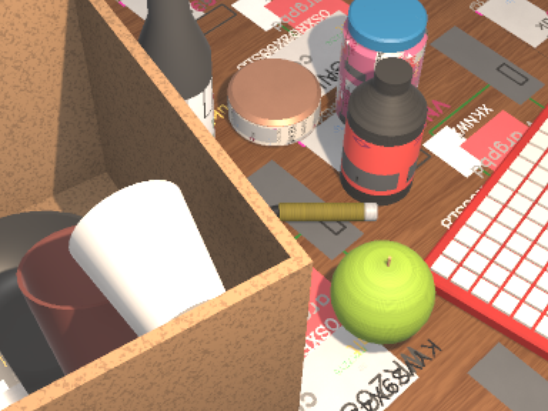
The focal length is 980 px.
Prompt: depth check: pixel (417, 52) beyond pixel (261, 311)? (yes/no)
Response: yes

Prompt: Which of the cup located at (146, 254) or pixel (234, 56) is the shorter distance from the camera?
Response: The closer one is the cup located at (146, 254).

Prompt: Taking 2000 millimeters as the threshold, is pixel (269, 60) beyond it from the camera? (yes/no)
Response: no

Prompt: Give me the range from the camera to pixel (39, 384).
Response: 729 millimeters or so.

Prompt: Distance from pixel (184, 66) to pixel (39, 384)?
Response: I'd say 263 millimeters.

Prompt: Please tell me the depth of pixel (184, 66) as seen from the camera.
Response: Pixel (184, 66) sits about 742 millimeters away.

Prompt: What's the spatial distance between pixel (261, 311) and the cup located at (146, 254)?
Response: Somewhere around 74 millimeters.

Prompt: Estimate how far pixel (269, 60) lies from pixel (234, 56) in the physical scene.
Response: Roughly 63 millimeters.

